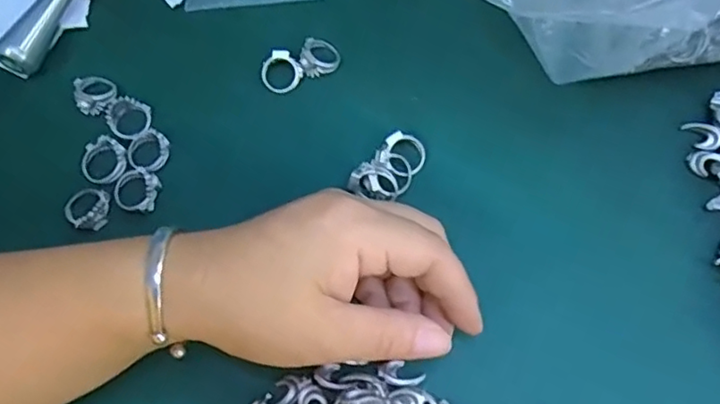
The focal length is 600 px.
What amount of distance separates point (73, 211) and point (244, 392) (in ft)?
0.423

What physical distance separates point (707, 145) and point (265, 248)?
0.226 m

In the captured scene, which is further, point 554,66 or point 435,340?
point 554,66

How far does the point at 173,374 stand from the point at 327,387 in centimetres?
6.8

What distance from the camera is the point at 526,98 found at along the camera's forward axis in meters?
0.321

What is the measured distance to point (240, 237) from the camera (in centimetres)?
23.1

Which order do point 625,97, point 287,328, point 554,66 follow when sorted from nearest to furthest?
point 287,328 → point 554,66 → point 625,97

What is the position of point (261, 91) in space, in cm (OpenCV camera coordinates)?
(-5.3, -5.9, 32.1)

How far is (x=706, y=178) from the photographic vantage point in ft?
0.977

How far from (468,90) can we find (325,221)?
0.445 feet

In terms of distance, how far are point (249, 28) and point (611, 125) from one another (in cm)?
20.2

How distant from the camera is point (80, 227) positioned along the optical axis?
0.962 ft

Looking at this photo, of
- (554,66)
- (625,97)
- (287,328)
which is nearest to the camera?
(287,328)

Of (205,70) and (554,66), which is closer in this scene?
(554,66)

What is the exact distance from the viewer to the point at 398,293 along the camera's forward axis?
0.874 feet

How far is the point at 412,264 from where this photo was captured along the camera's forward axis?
233mm

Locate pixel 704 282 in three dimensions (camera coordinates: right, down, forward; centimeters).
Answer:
(16.1, 3.8, 28.4)

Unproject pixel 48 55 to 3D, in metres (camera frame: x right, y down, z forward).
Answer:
(-0.171, -0.080, 0.327)

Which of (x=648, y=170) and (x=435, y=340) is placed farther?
(x=648, y=170)

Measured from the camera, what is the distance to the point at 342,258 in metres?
0.223

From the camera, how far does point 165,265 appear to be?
226 millimetres

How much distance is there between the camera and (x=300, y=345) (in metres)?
0.227

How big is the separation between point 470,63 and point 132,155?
0.183 metres
